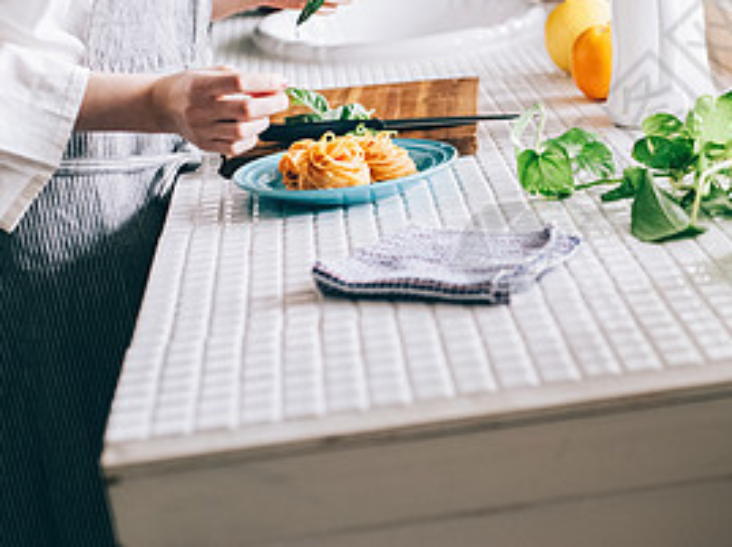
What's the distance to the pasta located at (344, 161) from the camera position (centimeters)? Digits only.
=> 215.3
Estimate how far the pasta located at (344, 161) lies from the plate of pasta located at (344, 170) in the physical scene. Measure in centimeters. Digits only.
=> 1.1
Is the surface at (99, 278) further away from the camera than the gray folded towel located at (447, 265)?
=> Yes.
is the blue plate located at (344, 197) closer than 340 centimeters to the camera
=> Yes.
